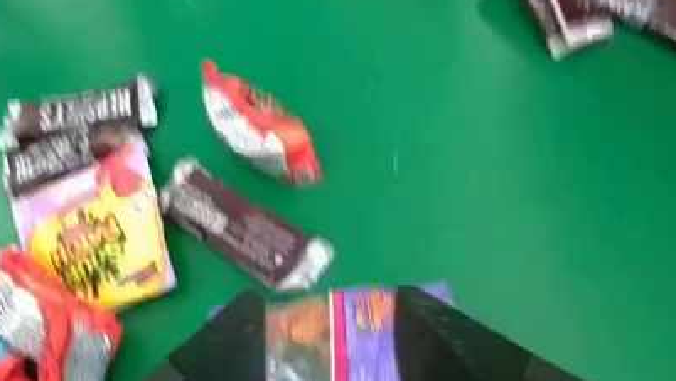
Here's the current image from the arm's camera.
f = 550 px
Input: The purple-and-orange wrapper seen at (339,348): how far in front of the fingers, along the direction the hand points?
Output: Looks like 2.5in.
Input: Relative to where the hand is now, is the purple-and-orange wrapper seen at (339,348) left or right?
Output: Right, as far as I can tell.
